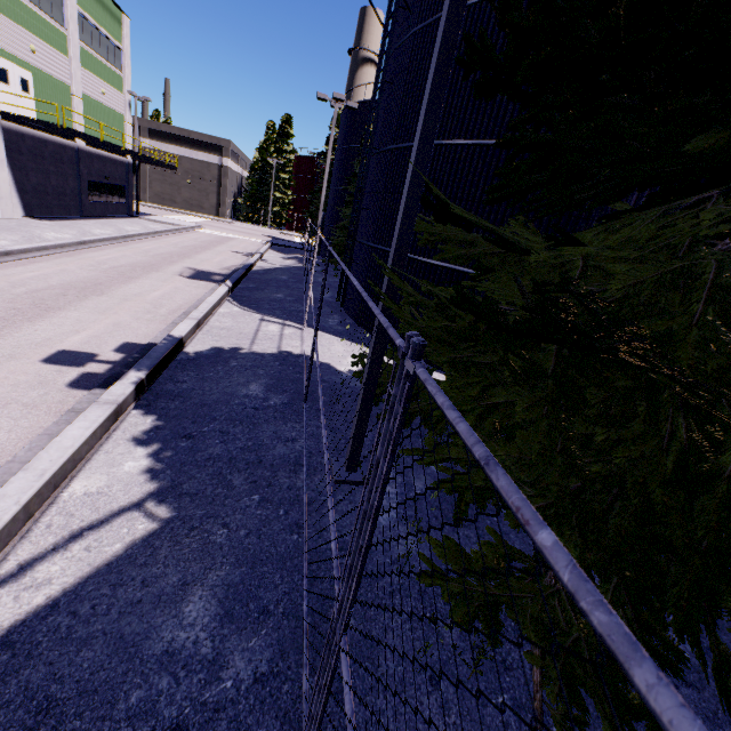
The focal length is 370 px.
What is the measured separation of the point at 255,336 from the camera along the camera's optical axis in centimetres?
1097

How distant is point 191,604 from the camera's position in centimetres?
338

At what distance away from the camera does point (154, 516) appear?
4.56 meters

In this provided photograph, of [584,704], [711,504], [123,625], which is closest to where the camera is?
[584,704]

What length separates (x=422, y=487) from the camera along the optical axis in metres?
5.66

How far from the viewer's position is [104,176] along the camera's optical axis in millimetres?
29312

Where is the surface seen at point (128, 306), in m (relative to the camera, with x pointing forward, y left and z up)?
(11.02, 7.14, 1.77)

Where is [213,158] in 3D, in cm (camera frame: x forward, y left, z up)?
(5388, 2248, 3056)

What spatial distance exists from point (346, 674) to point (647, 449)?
2.82 metres

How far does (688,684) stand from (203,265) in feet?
70.7

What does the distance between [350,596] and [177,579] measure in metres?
2.68

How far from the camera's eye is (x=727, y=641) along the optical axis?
13.7ft

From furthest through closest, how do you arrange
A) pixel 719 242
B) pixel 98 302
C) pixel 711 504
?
pixel 98 302, pixel 719 242, pixel 711 504

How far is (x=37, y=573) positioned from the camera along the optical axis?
3.66 meters

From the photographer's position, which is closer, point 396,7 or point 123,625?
point 123,625

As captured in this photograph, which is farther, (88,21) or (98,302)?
(88,21)

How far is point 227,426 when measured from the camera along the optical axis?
6.28 m

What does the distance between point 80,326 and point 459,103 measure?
1118 cm

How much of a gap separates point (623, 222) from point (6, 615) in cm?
743

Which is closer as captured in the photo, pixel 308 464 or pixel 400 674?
pixel 400 674

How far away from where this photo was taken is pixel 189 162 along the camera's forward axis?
53625 millimetres

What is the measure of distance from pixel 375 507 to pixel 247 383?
6677 millimetres

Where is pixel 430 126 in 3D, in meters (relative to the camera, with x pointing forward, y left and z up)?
(3.92, -0.69, 2.57)
